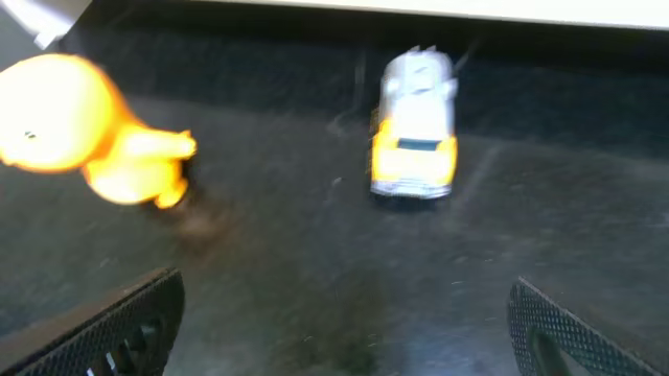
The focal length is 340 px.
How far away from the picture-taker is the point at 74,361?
6.1 centimetres

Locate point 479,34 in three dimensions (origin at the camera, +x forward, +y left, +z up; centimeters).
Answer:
(36.0, -16.3, 16.5)

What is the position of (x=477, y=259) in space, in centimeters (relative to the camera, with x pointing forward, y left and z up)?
(25.5, -11.4, -5.4)

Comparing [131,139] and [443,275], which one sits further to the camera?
[443,275]

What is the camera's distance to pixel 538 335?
8.2 centimetres

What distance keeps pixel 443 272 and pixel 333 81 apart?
0.691ft

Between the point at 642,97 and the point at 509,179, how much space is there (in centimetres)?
15.8

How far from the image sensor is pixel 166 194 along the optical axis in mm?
282

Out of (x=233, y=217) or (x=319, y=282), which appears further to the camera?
(x=233, y=217)

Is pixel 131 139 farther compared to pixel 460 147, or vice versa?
pixel 460 147

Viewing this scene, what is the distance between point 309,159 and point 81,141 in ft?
0.553

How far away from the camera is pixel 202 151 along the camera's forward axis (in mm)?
319

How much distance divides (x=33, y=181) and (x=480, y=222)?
40.4 centimetres

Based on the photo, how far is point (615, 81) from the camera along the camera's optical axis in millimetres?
319

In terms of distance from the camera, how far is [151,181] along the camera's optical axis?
0.839 feet

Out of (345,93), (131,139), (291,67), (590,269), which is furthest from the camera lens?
(291,67)

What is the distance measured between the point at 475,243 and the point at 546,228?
0.189 ft

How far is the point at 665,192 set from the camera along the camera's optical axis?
268 mm

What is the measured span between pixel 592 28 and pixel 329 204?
0.335m

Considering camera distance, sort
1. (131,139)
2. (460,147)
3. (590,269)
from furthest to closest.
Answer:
(460,147) → (590,269) → (131,139)

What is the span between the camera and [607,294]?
237 mm

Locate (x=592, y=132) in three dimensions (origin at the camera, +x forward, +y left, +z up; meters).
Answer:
(0.297, -0.235, 0.050)

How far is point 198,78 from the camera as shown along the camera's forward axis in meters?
0.361
